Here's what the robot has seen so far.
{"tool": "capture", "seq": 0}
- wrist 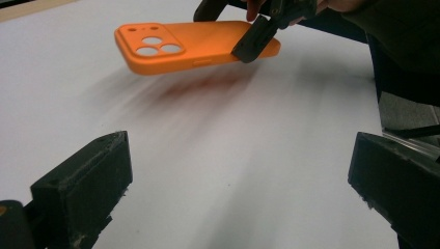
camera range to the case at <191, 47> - 189 mm.
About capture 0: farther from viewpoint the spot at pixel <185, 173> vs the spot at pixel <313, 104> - The spot at pixel <313, 104>.
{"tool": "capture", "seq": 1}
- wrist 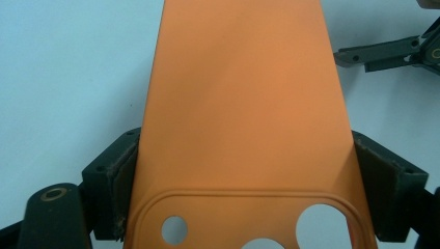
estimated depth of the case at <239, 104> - 85 mm.
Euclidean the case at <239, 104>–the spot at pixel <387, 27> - 237 mm.
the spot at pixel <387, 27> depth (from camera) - 229 mm.
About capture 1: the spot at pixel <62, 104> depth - 172 mm.
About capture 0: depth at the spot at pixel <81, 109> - 212 mm.
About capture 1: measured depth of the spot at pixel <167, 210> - 71 mm.
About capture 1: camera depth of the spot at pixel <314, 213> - 156 mm.
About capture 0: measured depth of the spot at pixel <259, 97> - 263 mm.
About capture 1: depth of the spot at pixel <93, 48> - 194 mm.
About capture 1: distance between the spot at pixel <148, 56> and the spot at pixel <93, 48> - 47 mm.
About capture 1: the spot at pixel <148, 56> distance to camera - 194 mm.
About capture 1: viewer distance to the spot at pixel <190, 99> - 86 mm.
